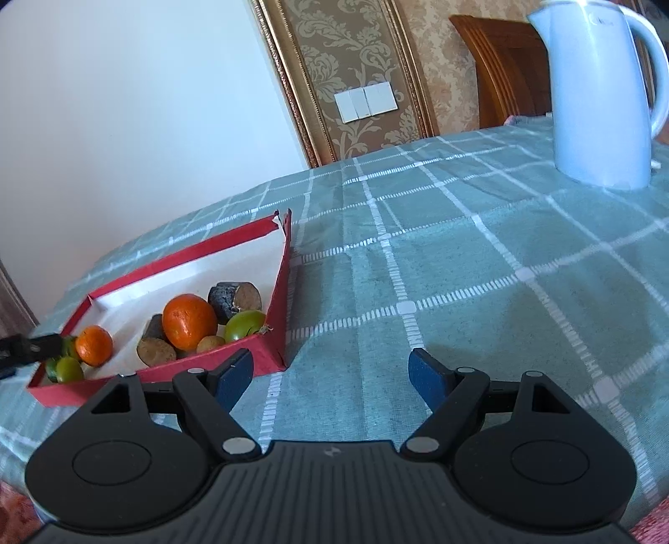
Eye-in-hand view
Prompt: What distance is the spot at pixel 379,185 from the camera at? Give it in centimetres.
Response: Somewhere near 41.8 cm.

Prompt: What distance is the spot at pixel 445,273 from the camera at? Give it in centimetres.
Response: Somewhere near 22.3 cm.

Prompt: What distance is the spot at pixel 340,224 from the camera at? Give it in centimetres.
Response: Somewhere near 34.9 cm.

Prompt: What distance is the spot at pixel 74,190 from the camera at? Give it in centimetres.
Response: Somewhere near 71.6 cm.

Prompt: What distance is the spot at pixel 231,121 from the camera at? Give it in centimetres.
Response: Somewhere near 78.9 cm.

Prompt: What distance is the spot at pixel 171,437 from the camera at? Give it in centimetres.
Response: Somewhere near 5.4 cm.

